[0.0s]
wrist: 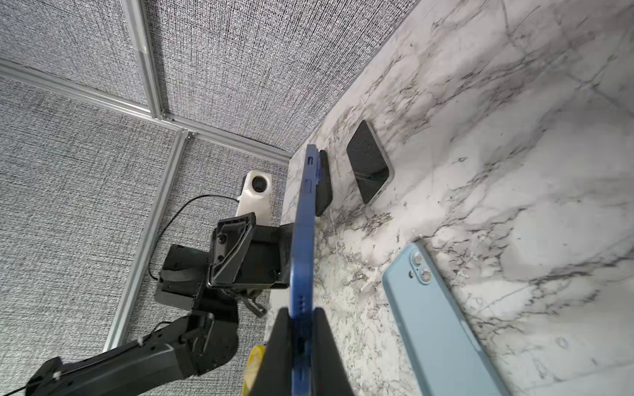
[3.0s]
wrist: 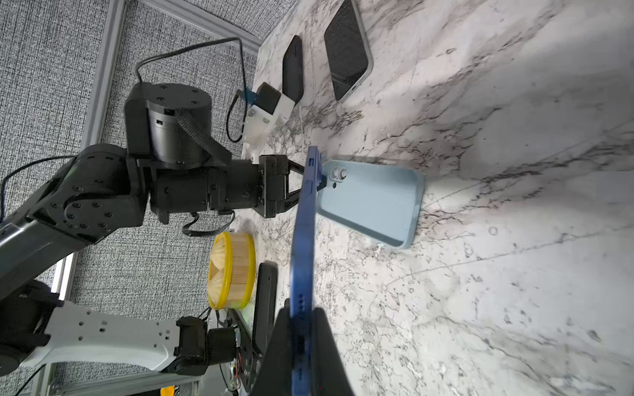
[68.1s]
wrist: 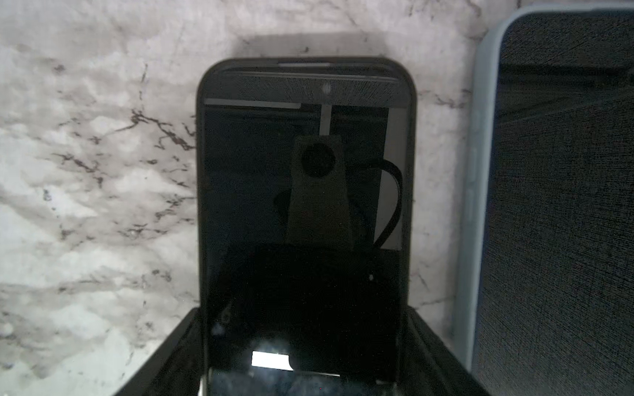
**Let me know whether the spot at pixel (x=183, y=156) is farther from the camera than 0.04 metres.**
Yes.

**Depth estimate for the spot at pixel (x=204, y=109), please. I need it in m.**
About 0.081 metres.

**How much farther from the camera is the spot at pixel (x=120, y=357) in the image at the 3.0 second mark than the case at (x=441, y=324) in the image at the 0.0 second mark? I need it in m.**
0.138 metres.

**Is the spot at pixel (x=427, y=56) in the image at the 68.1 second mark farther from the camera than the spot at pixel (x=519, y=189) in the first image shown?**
No.

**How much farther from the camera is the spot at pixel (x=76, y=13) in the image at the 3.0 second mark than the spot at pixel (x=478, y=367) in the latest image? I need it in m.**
0.473 metres.

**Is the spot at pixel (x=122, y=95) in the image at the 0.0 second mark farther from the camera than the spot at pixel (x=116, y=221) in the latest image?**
Yes.

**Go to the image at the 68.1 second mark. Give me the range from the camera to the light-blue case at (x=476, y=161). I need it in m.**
About 0.090 metres.

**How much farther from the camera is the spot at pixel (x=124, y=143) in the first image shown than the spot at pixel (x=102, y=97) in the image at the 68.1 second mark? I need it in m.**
0.656 metres.

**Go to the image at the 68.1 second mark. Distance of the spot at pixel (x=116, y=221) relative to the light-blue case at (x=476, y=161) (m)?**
About 0.140 metres.

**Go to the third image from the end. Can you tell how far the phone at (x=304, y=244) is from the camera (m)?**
About 0.089 metres.

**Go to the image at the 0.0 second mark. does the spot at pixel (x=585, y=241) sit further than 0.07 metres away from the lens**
Yes.

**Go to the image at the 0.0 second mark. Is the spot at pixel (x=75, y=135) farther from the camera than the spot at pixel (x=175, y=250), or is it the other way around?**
The spot at pixel (x=75, y=135).

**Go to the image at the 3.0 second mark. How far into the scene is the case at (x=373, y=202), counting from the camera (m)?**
About 0.283 metres.

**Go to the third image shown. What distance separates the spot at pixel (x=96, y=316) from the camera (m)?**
About 0.101 metres.

